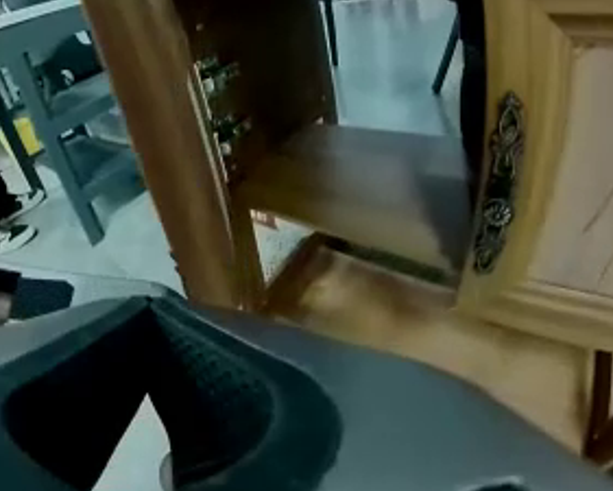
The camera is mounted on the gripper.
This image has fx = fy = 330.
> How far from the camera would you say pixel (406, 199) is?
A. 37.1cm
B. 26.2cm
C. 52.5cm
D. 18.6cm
A
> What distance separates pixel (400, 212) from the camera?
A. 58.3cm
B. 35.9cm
B
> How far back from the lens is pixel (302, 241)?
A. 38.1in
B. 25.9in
B
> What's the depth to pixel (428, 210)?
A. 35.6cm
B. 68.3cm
A
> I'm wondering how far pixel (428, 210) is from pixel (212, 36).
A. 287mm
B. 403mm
A
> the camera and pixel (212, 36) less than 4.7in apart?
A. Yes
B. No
B
